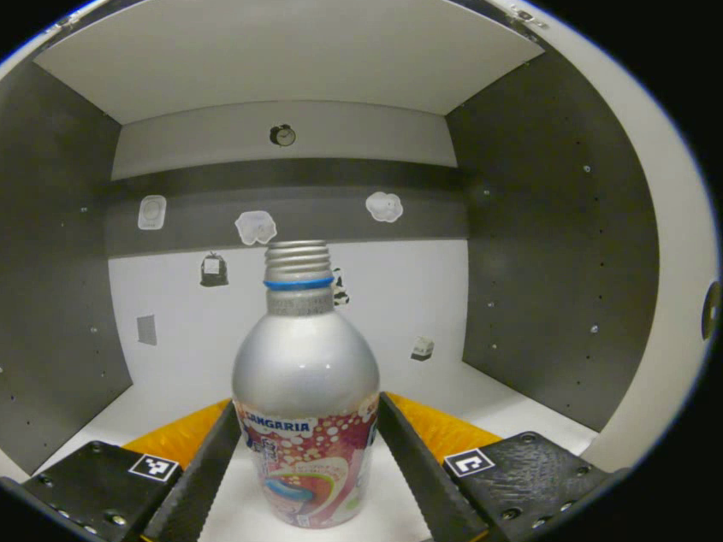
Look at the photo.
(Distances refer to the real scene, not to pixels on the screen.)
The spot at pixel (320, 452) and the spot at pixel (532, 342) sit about 26 cm from each other.
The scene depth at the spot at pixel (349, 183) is 30 cm.
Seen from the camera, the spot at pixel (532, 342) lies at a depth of 24 cm.
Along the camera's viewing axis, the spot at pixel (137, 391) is 23 cm out.
